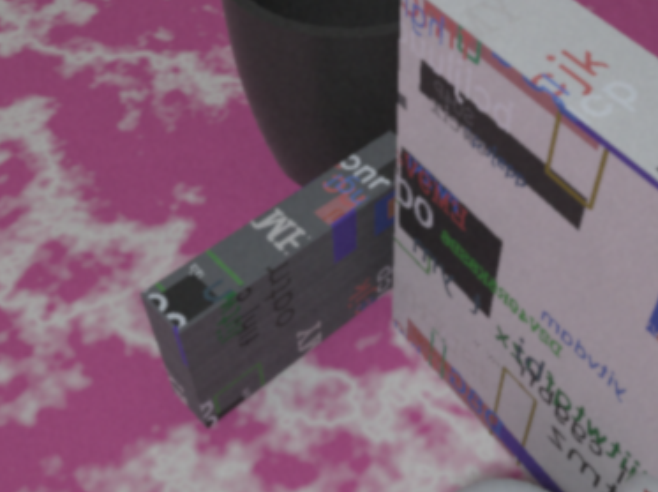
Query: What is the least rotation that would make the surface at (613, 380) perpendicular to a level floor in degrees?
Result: 0
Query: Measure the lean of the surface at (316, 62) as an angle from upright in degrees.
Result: 1
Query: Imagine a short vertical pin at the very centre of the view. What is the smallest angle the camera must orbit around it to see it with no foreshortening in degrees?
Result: 51
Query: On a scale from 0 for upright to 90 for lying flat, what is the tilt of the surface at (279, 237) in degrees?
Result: 90
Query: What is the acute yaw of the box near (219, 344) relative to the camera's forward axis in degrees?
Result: 52
